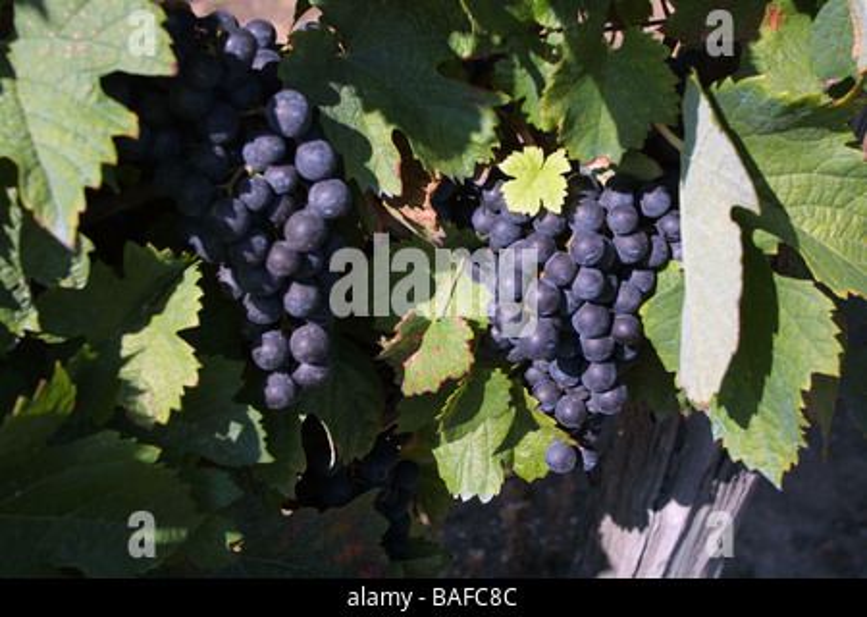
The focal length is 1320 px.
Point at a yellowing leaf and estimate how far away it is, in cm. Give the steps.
Pixel: (536, 180)
Endpoints: (507, 203), (565, 157)
Span in pixels = sqrt((565 - 507)^2 + (203 - 157)^2) = 74 px
Physical span ≈ 3.3 cm
Distance = focal length * physical span / span in pixels = 1320 * 3.3 / 74 = 58.9 cm
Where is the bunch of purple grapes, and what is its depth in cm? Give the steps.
Pixel: (578, 295)
Endpoints: (551, 469), (594, 184)
Span in pixels = sqrt((594 - 551)^2 + (469 - 184)^2) = 288 px
Physical span ≈ 13.2 cm
Distance = focal length * physical span / span in pixels = 1320 * 13.2 / 288 = 60.5 cm
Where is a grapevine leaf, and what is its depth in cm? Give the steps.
Pixel: (708, 247)
Endpoints: (696, 81), (704, 405)
Span in pixels = sqrt((704 - 696)^2 + (405 - 81)^2) = 324 px
Physical span ≈ 13.7 cm
Distance = focal length * physical span / span in pixels = 1320 * 13.7 / 324 = 55.8 cm
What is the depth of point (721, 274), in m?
0.556
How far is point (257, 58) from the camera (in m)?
0.557
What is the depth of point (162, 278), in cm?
56.8
